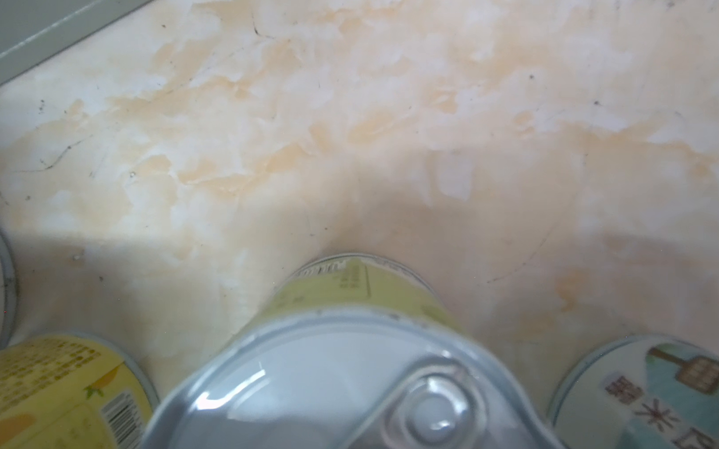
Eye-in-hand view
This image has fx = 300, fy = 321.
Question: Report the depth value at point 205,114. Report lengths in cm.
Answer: Maybe 10.8 cm.

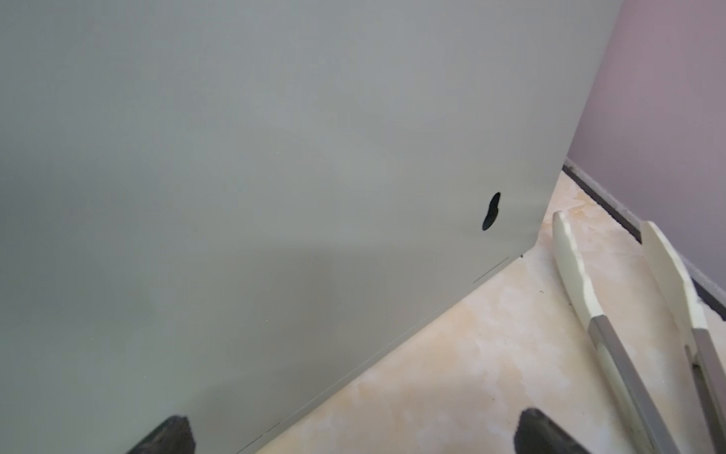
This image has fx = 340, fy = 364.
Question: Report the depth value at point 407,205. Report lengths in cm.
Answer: Maybe 14.7 cm.

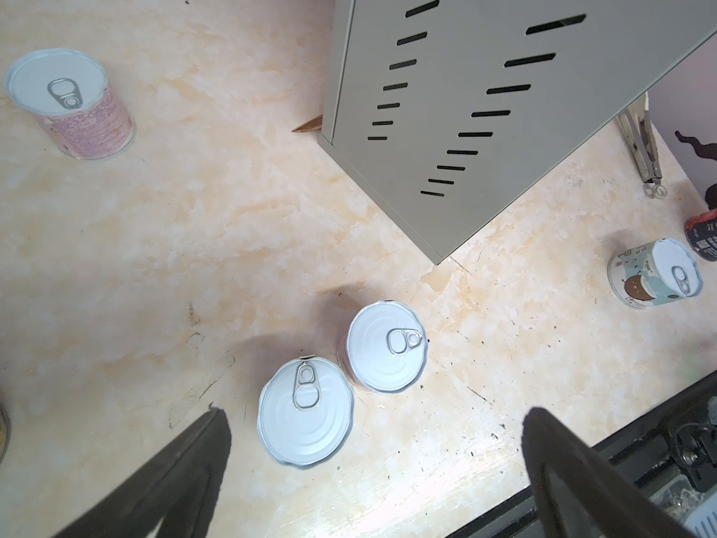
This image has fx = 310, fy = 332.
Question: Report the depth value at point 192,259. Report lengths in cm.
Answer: Maybe 32.4 cm.

